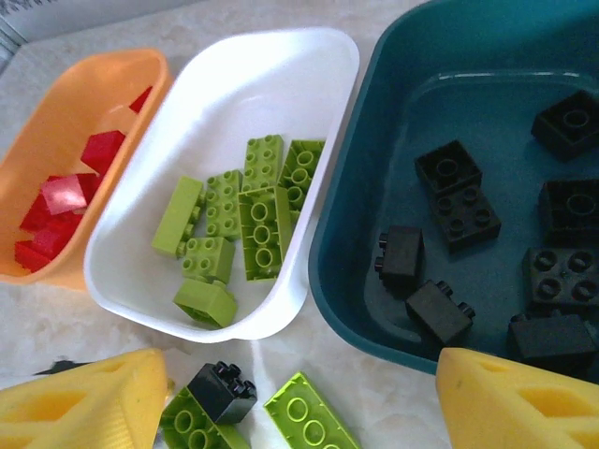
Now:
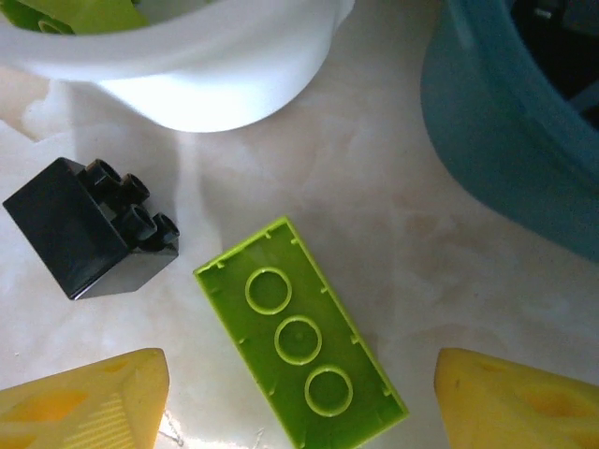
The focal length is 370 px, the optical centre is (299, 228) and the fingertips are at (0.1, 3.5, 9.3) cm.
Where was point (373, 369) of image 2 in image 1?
[350, 442]
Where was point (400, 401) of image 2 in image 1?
out of view
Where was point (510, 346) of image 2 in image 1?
[427, 422]
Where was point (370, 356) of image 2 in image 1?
[347, 436]
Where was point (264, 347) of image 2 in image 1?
[299, 439]
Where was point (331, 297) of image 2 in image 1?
[325, 408]
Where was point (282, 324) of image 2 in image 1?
[305, 425]
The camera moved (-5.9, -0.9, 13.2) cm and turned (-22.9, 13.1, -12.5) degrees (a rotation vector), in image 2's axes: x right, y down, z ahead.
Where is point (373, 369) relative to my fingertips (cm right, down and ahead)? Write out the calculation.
Match in image 1: (350, 442)
Lens distortion: small
Corrected for the turn = (350, 442) rotated by (22.9, -13.1, 12.5) degrees = (237, 272)
Disparity in x = 237 - 373 = -136 px
Pixels from centre = 237 - 299 = -62 px
Depth = (focal length × move right - pixels from centre × move ahead) / disparity = (370 × (-5.9) - (-62) × 13.2) / (-136) = (-2183 - (-818.4)) / (-136) = -1364.6 / (-136) = 10.0 cm
Right of the camera = (x - centre x) × depth / focal length = (373 - 299) × 10.0 / 370 = 2.0 cm
Down from the camera = (y - centre y) × depth / focal length = (369 - 228) × 10.0 / 370 = 3.8 cm
From the fingertips = (right, down, depth) - fingertips = (2.0, 3.8, 10.0) - (0.1, 3.5, 9.3) = (1.9, 0.3, 0.7) cm
Between the fingers? yes
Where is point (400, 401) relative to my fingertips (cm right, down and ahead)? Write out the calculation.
Match in image 1: out of view, so can't triangulate
Estimated depth ≈ 9.7 cm
Right of the camera = (x - centre x) × depth / focal length = (400 - 299) × 9.7 / 370 = 2.6 cm
Down from the camera = (y - centre y) × depth / focal length = (401 - 228) × 9.7 / 370 = 4.5 cm
From the fingertips = (right, down, depth) - fingertips = (2.6, 4.5, 9.7) - (0.1, 3.5, 9.3) = (2.5, 1.0, 0.4) cm
Between the fingers? maybe
